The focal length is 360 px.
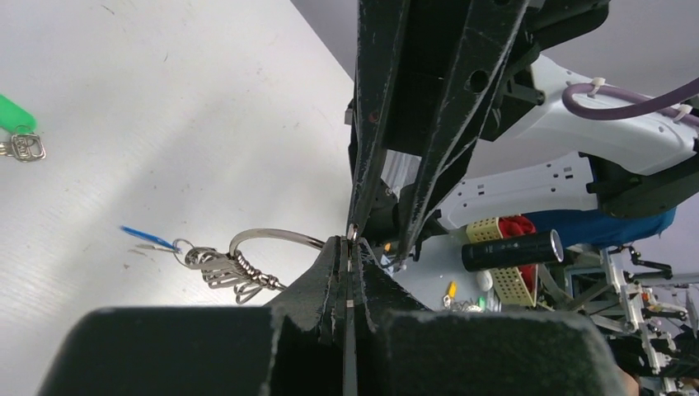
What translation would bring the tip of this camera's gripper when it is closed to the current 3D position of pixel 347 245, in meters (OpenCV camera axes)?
(-0.001, -0.002, -0.020)

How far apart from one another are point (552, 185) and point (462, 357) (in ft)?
1.59

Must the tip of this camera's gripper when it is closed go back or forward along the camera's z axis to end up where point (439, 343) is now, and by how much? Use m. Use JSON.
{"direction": "back", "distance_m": 0.118}

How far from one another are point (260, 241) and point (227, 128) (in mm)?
150

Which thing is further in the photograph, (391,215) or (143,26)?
(391,215)

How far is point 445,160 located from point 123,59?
387mm

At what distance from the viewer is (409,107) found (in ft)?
0.60

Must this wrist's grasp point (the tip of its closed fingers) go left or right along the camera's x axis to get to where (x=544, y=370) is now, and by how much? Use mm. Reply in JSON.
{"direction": "right", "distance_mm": 18}

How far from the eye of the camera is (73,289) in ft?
0.99

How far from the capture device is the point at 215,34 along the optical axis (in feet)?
1.56

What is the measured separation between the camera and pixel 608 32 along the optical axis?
0.57 meters

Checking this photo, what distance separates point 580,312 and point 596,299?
0.524 feet

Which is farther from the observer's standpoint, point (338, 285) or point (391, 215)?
point (391, 215)

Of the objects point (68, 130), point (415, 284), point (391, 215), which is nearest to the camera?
point (68, 130)

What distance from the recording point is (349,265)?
109 millimetres

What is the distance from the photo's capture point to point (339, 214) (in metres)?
0.57

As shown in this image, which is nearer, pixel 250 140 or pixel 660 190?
pixel 660 190

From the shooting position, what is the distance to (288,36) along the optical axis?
1.905 feet

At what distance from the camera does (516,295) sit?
0.92 metres

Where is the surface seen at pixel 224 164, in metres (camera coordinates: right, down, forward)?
(-0.160, -0.045, 0.440)

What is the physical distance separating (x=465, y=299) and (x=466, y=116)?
74.4 centimetres

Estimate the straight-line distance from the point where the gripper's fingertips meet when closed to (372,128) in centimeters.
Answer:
5.1

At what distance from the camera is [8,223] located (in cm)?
28.3

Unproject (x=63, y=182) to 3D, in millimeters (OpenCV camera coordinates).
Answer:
(-260, -16, 315)

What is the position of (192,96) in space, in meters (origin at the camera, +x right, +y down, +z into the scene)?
(-0.196, -0.127, 0.429)

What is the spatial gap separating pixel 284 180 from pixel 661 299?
325.9cm

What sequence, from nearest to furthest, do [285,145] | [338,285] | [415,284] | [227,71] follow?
[338,285]
[227,71]
[285,145]
[415,284]
